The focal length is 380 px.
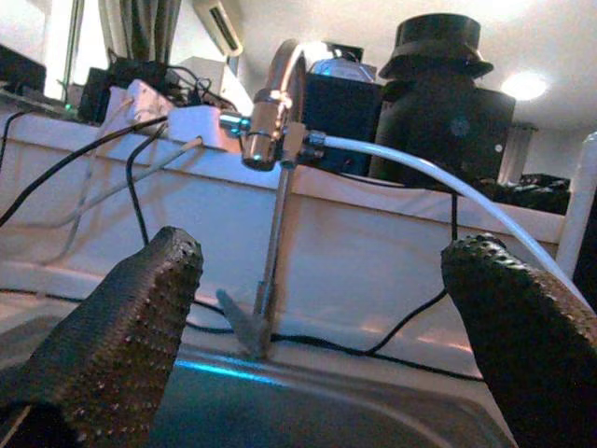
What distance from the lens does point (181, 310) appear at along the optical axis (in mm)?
81

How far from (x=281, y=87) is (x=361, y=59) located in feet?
1.640

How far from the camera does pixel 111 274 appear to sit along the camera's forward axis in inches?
2.81

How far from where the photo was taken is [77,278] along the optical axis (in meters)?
0.502

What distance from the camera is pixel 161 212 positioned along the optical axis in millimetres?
487

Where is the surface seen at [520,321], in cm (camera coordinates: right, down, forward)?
(4.3, 1.9, 7.1)

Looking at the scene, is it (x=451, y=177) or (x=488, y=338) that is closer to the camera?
(x=488, y=338)

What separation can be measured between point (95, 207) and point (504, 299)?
20.53 inches

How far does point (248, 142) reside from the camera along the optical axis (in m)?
0.247

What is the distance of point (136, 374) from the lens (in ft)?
0.202

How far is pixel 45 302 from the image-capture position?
1.586ft

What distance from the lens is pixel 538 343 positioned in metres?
0.067

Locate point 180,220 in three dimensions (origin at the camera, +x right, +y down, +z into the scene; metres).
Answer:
(-0.153, -0.001, 0.486)

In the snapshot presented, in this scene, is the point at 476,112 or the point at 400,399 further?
the point at 476,112

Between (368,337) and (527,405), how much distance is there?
44.4 cm

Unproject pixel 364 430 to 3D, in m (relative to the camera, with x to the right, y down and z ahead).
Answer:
(0.071, 0.223, 0.396)

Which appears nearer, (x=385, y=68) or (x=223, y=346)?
(x=223, y=346)

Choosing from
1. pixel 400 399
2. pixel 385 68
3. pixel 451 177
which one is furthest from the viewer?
pixel 385 68

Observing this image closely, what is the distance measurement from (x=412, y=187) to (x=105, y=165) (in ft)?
1.301

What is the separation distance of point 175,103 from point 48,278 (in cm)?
29.5

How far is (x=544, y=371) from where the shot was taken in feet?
0.214

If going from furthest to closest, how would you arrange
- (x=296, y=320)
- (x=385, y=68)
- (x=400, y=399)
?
(x=385, y=68), (x=296, y=320), (x=400, y=399)
